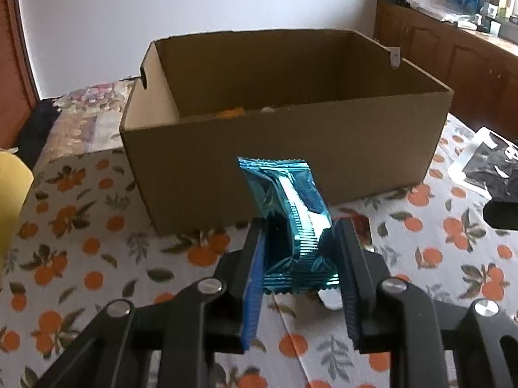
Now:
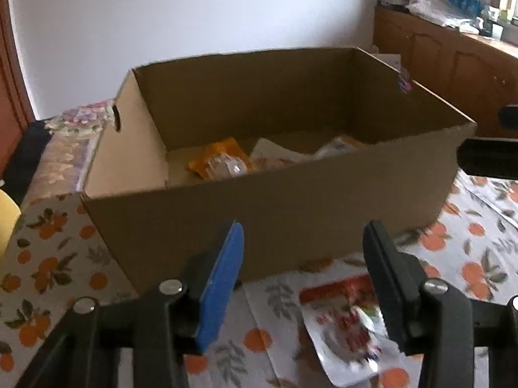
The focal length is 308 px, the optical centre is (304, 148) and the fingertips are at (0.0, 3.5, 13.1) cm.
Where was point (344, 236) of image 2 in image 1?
[338, 182]
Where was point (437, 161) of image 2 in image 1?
[418, 122]
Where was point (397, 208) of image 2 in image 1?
[386, 165]
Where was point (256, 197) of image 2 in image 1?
[263, 134]
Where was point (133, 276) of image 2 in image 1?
[152, 209]
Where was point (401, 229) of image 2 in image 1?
[390, 186]
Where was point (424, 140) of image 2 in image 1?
[403, 101]
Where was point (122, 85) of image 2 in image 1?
[146, 53]
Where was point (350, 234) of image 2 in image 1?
[343, 181]
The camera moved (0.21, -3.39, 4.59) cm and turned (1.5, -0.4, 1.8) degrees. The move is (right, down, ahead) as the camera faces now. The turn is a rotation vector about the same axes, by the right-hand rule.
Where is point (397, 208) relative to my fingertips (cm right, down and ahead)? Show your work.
Match in image 1: (386, 165)
Lens distortion: too large to triangulate
Depth by eye ≈ 25.8 cm
Right of the camera ≈ 8.2 cm
Down from the camera ≈ 5.3 cm
Offset = (right, down, depth) - fingertips = (8.2, 5.3, 25.8) - (0.0, 3.5, 13.1) = (8.2, 1.8, 12.7) cm
Between the fingers? no
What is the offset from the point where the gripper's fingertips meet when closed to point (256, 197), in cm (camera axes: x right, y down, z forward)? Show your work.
Match in image 1: (263, 134)
Lens distortion: small
With the camera's turn undone = (263, 134) rotated by (-1.5, 0.4, -1.8) degrees = (265, 143)
Shift in y = 143 - 197 = -54 px
Pixels from centre = 143 - 148 = -5 px
Depth = (focal length * move down - pixels from centre * move ahead) / shift = (308 * (-3.39) - (-5) * 4.59) / (-54) = (-1044.12 - (-22.95)) / (-54) = -1021.17 / (-54) = 18.9 cm
Right of the camera = (x - centre x) * depth / focal length = (256 - 304) * 18.9 / 308 = -2.9 cm
Down from the camera = (y - centre y) * depth / focal length = (197 - 148) * 18.9 / 308 = 3.0 cm
Offset = (right, down, depth) - fingertips = (-2.9, 3.0, 18.9) - (0.0, 3.5, 13.1) = (-2.9, -0.5, 5.8) cm
Between the fingers? no
